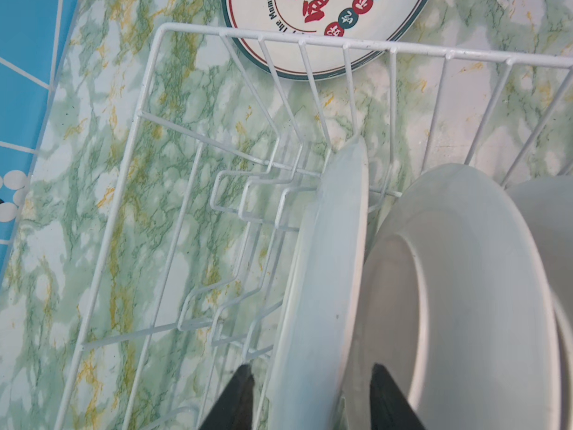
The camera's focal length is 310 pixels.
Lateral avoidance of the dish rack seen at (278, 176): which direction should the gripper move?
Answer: right
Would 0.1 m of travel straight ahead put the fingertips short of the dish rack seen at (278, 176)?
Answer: Yes.
